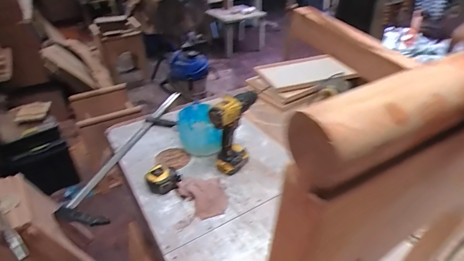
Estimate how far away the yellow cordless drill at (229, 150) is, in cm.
90.1
